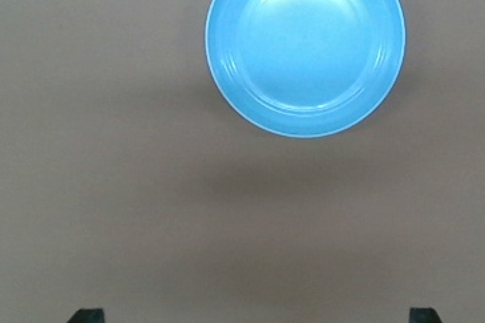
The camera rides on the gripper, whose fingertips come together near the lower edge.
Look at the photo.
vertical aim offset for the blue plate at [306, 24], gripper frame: up 5.2 in
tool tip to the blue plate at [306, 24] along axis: 14.6 in
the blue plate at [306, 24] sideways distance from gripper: right 1.0 in
